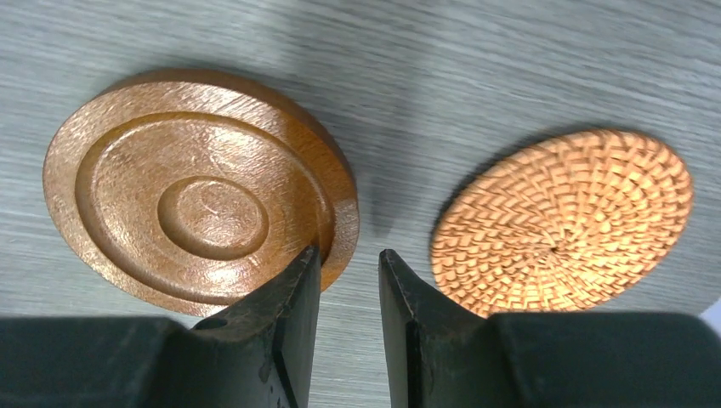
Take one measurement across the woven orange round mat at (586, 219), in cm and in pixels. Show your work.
Real size ≈ 10.4 cm
Endpoints: (430, 252), (691, 198)
Size in the image = √((691 − 430)² + (252 − 198)²) = 267 px
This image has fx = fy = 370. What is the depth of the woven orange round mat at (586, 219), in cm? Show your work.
Depth = focal length × real size ÷ size in the image = 370 × 10.4 ÷ 267 = 14.4 cm
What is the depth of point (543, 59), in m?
0.115
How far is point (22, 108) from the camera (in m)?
0.118
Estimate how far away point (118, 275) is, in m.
0.148
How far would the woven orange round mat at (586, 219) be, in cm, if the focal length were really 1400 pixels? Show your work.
Depth = focal length × real size ÷ size in the image = 1400 × 10.4 ÷ 267 = 54.5 cm
